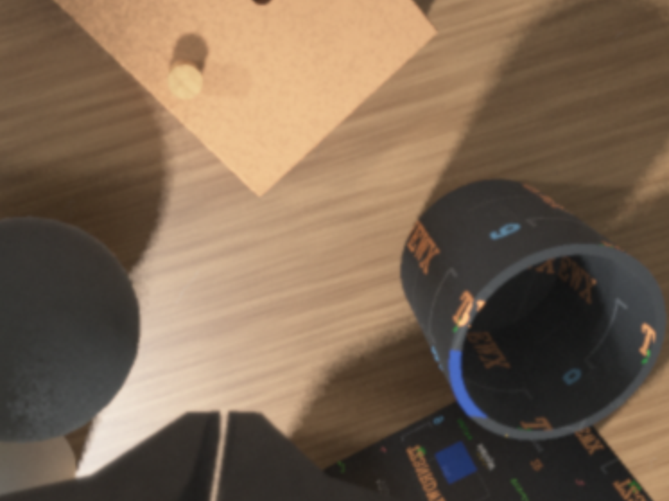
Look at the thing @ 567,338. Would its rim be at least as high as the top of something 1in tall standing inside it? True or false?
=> True.
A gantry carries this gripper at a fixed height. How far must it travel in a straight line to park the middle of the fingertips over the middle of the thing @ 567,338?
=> 5in.
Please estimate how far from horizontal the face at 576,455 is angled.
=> 90°.
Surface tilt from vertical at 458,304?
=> 0°.
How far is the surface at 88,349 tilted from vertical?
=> 51°.
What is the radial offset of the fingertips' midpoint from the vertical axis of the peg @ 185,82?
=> 1in.
